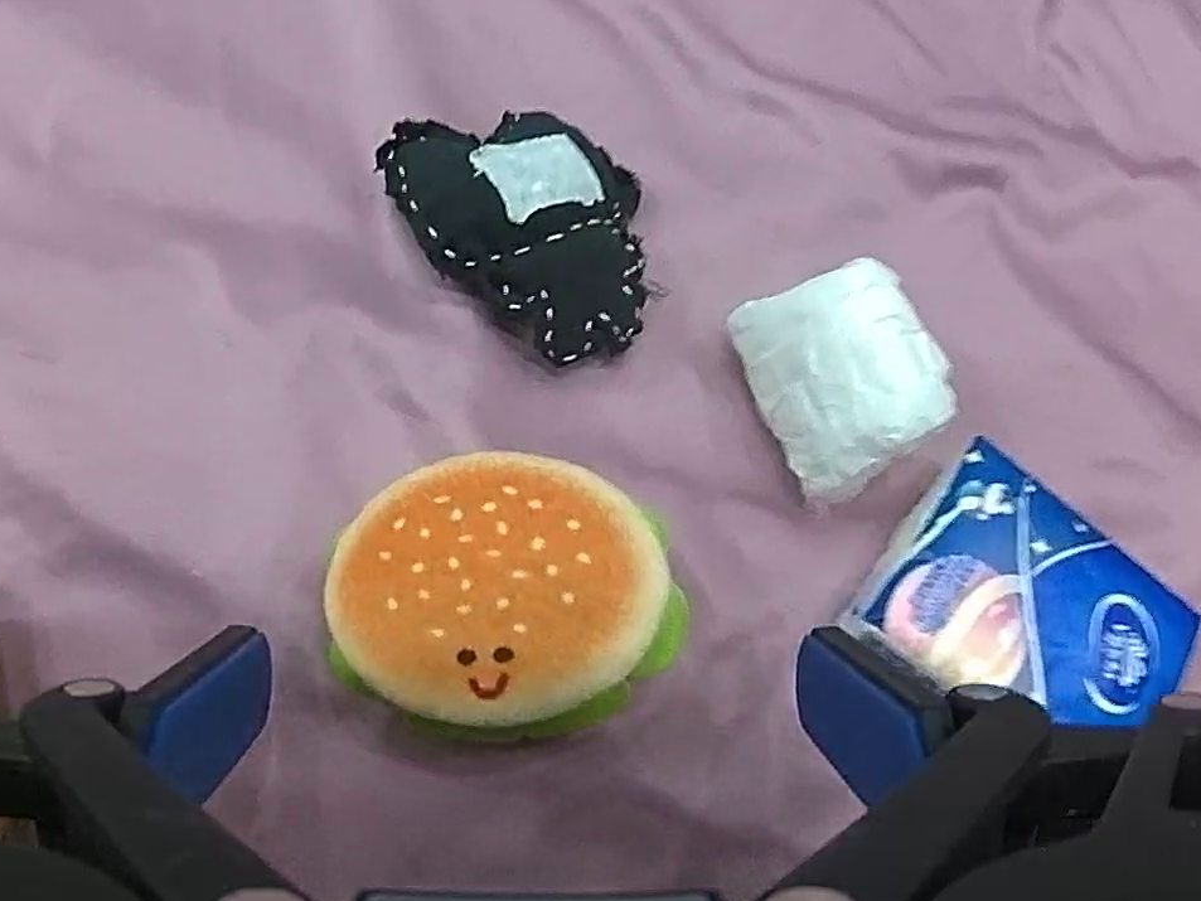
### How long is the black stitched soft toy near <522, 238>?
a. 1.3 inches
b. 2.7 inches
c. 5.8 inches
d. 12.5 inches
b.

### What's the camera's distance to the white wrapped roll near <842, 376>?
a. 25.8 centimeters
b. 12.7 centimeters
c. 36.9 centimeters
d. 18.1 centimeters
d.

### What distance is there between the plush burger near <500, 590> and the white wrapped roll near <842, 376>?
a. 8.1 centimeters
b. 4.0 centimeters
a.

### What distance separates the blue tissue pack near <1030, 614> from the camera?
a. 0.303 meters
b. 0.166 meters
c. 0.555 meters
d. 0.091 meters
b.

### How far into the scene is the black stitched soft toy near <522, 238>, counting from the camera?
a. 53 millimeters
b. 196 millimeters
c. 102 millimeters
b.

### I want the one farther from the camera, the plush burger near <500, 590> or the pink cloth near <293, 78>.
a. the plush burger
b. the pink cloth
b.

